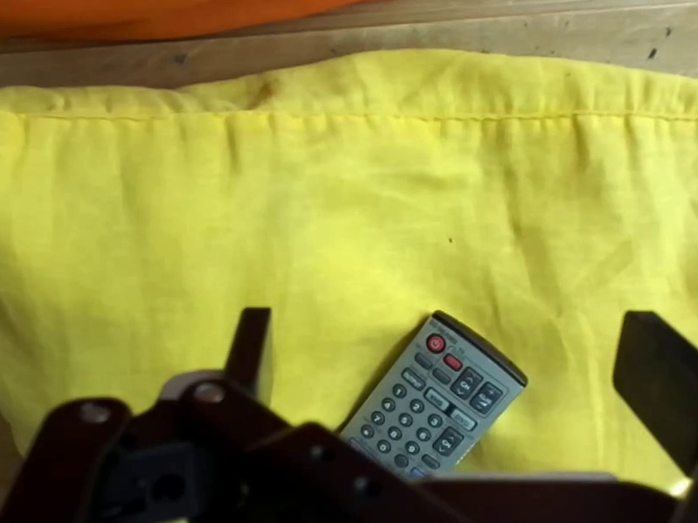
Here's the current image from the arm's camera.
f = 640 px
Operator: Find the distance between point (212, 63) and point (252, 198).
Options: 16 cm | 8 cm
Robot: 8 cm
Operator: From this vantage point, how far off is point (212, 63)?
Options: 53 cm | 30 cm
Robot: 30 cm
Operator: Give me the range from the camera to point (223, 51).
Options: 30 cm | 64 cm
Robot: 30 cm
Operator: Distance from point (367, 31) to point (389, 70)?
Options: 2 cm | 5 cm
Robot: 2 cm
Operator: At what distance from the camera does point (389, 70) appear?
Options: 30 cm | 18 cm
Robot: 30 cm
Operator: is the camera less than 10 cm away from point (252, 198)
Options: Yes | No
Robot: No
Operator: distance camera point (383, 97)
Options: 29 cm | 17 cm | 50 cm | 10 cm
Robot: 29 cm
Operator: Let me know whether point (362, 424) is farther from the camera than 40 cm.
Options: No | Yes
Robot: No
